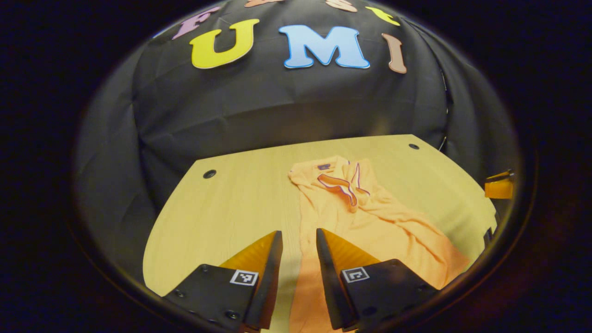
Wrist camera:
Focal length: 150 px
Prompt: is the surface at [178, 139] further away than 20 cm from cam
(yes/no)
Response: Yes

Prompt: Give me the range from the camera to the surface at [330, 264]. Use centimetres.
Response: 8.1 cm

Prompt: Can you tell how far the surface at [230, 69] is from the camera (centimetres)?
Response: 43.2 cm

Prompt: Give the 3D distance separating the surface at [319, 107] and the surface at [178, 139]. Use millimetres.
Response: 711 mm

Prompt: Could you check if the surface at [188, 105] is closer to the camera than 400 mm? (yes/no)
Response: No

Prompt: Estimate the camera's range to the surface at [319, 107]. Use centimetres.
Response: 57.2 cm

